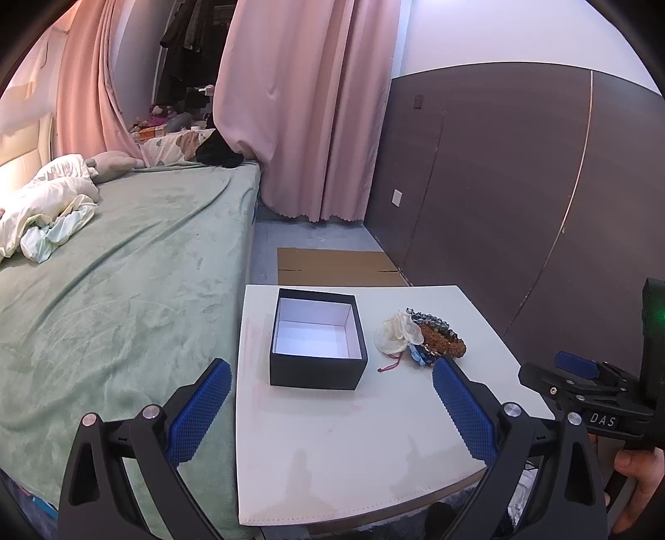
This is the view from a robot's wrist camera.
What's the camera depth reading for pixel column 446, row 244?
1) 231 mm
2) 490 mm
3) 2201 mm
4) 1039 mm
4
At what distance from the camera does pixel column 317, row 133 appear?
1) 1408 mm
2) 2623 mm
1
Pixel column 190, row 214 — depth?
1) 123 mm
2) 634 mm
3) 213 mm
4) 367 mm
2
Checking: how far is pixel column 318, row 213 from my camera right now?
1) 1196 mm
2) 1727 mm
2
